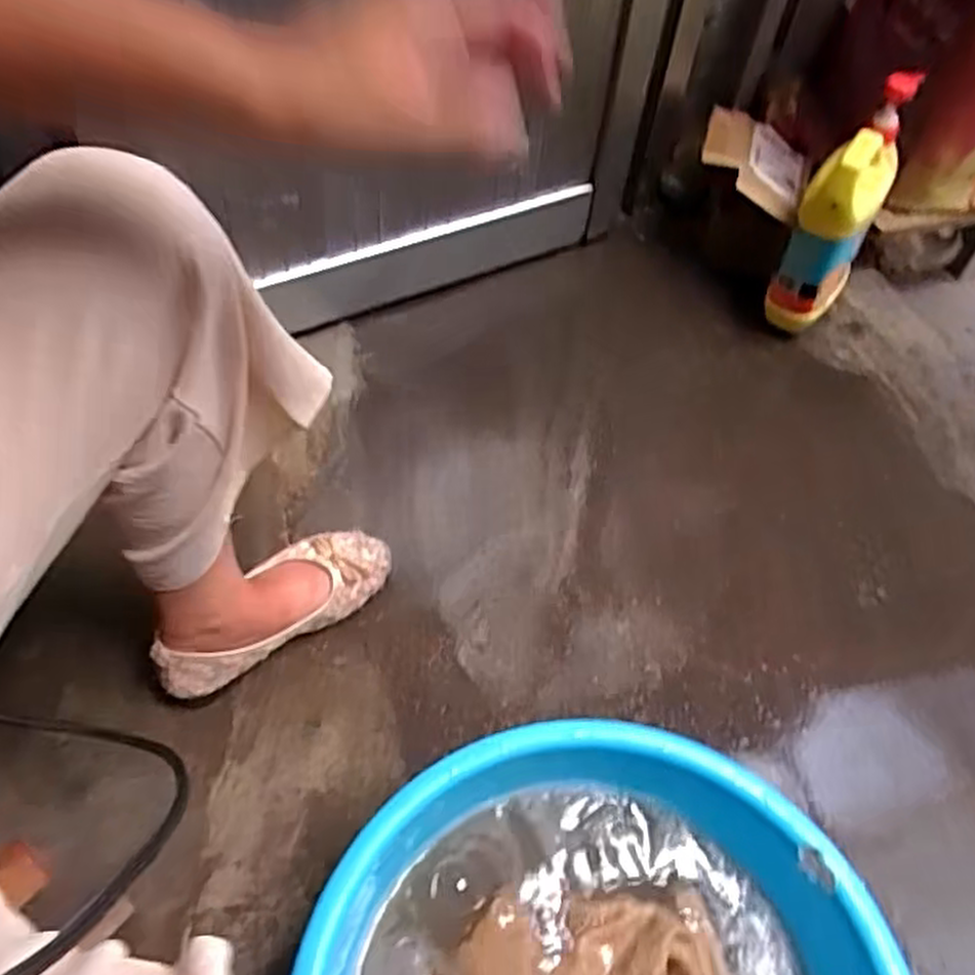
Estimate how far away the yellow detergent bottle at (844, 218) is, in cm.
87.7
